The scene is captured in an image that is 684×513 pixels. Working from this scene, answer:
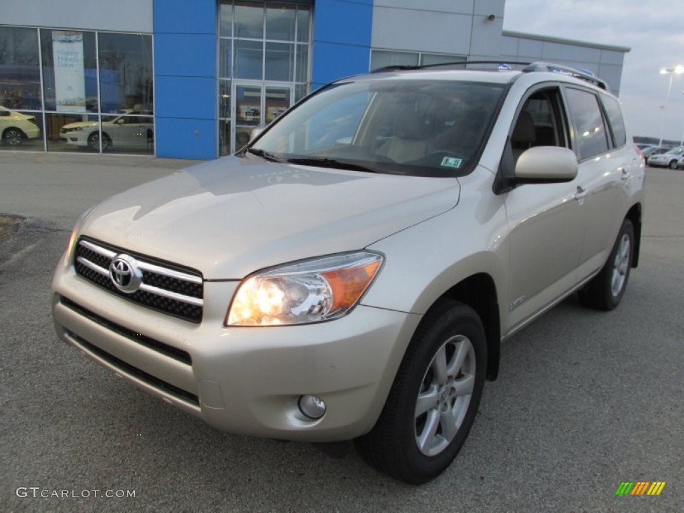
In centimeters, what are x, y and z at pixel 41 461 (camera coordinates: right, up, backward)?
(-130, -89, -241)

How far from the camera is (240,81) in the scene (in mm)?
18203

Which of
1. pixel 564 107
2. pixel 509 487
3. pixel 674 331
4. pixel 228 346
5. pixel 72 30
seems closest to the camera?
pixel 228 346

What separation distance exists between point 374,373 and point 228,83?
17762 millimetres

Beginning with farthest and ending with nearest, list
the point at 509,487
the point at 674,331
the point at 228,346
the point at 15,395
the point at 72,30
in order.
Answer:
1. the point at 72,30
2. the point at 674,331
3. the point at 15,395
4. the point at 509,487
5. the point at 228,346

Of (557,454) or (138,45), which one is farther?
(138,45)

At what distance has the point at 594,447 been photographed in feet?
8.81

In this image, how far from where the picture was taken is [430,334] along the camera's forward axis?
213cm

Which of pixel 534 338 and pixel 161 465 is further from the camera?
pixel 534 338

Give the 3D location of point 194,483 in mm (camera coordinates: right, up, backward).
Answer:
(-612, -946, -2312)

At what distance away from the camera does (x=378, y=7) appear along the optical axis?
17703mm

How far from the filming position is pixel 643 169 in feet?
15.9

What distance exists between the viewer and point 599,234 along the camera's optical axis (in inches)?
155

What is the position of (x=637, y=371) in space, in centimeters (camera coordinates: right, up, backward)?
(190, -73, -357)

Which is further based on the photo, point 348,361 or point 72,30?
point 72,30

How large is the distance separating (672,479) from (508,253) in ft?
4.01

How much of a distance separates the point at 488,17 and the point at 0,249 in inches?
665

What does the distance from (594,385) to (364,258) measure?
2105mm

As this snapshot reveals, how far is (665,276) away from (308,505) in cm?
527

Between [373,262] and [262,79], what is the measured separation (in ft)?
57.8

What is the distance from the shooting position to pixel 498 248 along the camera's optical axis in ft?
8.34

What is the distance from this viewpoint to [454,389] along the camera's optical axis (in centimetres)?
245

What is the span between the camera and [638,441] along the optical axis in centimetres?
276
